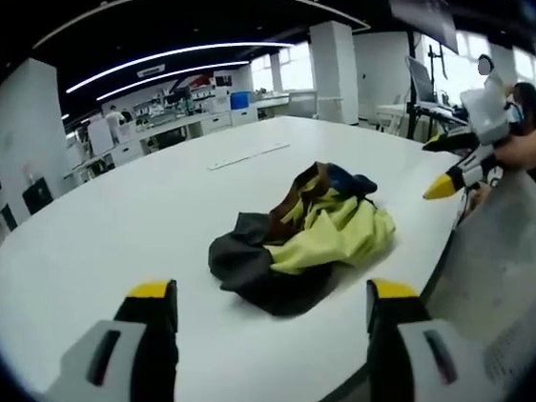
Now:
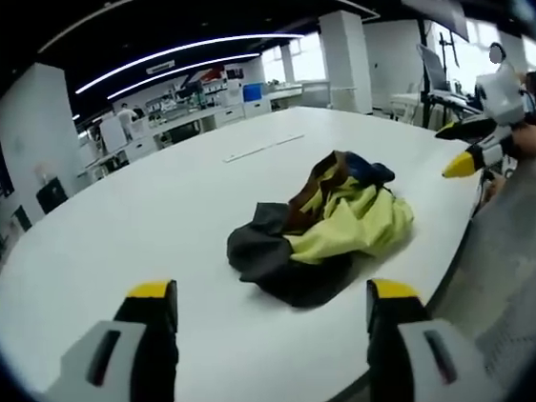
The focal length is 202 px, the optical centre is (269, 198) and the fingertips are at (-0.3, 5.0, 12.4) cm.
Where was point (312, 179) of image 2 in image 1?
[293, 190]
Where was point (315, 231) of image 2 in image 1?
[295, 242]
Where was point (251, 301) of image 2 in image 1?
[232, 309]
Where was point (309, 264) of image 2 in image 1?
[289, 274]
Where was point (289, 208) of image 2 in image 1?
[270, 218]
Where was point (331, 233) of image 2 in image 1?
[311, 244]
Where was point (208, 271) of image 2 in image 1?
[191, 277]
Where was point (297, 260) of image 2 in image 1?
[277, 270]
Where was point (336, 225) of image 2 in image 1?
[316, 236]
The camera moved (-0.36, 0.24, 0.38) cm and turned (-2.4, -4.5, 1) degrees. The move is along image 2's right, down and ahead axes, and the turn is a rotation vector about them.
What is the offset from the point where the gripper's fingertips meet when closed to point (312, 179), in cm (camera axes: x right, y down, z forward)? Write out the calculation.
Match in image 1: (293, 190)
Lens distortion: small
Corrected for the turn = (293, 190) rotated by (2.4, 4.5, -1) degrees = (309, 181)
Disparity in x = 309 - 312 = -3 px, too small to triangulate
Depth by eye ≈ 27.8 cm
Right of the camera = (x - centre x) × depth / focal length = (312 - 269) × 27.8 / 202 = 5.9 cm
Down from the camera = (y - centre y) × depth / focal length = (179 - 198) × 27.8 / 202 = -2.6 cm
From the fingertips = (right, down, depth) - fingertips = (5.9, -2.6, 27.8) - (-0.3, 5.0, 12.4) = (6.2, -7.6, 15.4) cm
Would closing now pinch that exact spot? no
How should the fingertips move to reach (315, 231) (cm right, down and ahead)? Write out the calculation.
Match in image 1: (295, 242)
Lens distortion: small
Corrected for the turn = (295, 242) rotated by (2.4, 4.5, -1) degrees = (312, 233)
Disparity in x = 312 - 315 = -3 px, too small to triangulate
Depth by eye ≈ 22.2 cm
Right of the camera ≈ 5.2 cm
Down from the camera ≈ 3.8 cm
From the fingertips = (right, down, depth) - fingertips = (5.2, 3.8, 22.2) - (-0.3, 5.0, 12.4) = (5.5, -1.2, 9.8) cm
Would closing now pinch that exact spot? no
